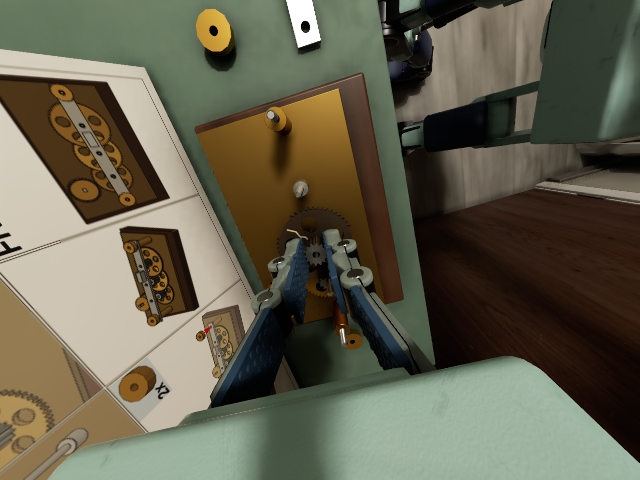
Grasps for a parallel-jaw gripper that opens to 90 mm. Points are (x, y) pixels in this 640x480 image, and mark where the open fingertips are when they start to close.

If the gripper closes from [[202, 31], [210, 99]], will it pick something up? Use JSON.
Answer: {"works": false, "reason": "finger_hits_object"}

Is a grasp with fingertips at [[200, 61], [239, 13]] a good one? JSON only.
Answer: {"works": true}

